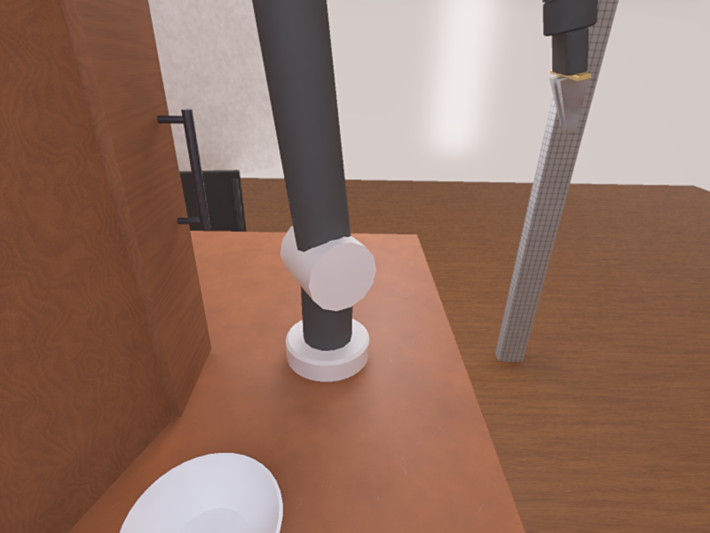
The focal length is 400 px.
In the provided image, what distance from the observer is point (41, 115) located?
0.281 m

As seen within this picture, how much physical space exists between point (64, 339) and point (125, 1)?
29.4cm

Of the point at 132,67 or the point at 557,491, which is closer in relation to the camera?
the point at 132,67

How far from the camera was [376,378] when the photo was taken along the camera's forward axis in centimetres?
53.6

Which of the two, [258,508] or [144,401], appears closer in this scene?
[258,508]

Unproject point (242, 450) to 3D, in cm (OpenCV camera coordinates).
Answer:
(-12.2, 20.0, 43.4)

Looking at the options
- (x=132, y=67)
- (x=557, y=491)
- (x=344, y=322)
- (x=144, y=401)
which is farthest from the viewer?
(x=557, y=491)

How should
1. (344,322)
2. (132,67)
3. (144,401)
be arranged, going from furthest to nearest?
(344,322), (144,401), (132,67)

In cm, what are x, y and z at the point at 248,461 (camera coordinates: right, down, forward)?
(-10.1, 18.4, 37.6)

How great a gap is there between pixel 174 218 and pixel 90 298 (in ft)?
0.454

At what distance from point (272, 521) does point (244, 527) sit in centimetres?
3.5

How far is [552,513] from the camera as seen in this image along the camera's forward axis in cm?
122.6

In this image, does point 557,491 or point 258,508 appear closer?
point 258,508

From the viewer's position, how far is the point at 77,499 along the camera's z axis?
360 millimetres

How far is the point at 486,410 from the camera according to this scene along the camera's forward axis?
1588 mm

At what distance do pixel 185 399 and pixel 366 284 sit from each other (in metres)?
0.260

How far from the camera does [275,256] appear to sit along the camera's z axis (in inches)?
34.23

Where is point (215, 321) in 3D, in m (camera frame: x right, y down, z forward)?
(-0.228, 0.089, 0.649)

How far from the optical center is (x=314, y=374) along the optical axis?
0.521 metres

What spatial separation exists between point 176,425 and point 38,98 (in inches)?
13.92

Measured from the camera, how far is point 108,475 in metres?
0.390

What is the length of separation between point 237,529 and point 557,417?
1.551 m

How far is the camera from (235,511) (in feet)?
1.215
